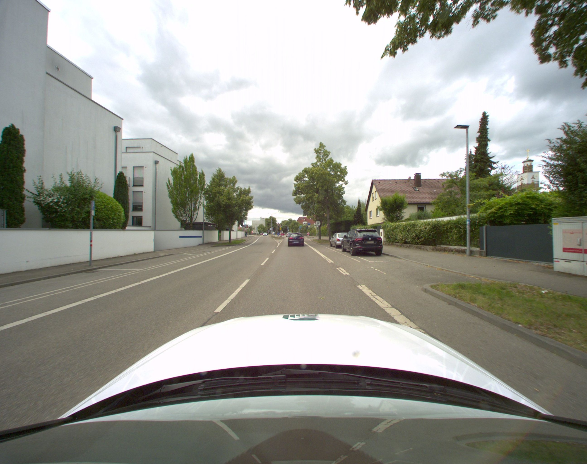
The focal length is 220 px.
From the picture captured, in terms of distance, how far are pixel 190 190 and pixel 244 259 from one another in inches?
596

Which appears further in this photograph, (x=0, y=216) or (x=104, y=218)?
(x=104, y=218)

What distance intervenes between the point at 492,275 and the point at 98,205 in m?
18.9

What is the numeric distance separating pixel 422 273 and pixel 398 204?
18.5m

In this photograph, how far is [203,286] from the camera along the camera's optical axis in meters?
6.40

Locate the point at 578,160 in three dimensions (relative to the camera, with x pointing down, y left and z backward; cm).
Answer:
(-194, -782, -612)

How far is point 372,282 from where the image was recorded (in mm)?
6459

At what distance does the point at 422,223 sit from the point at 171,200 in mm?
25432

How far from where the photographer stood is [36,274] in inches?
323

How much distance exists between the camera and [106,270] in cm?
966

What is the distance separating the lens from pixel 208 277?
7.64m

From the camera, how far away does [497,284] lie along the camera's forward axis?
5.40 metres

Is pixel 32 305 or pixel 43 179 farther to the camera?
pixel 43 179

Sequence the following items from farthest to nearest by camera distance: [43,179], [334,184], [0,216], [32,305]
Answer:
1. [334,184]
2. [43,179]
3. [0,216]
4. [32,305]

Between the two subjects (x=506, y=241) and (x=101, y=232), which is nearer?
(x=506, y=241)

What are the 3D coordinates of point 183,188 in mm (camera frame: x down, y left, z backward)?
(-4657, 12687, -24327)

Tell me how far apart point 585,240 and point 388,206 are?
62.5 ft

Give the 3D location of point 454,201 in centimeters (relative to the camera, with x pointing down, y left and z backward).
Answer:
(-185, -1015, -1420)

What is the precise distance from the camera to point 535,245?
7.94 metres

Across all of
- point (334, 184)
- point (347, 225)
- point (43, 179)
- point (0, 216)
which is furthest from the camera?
point (347, 225)

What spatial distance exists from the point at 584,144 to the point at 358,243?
8705 millimetres

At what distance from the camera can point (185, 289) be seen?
20.0ft

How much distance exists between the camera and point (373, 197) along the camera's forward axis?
37664 mm
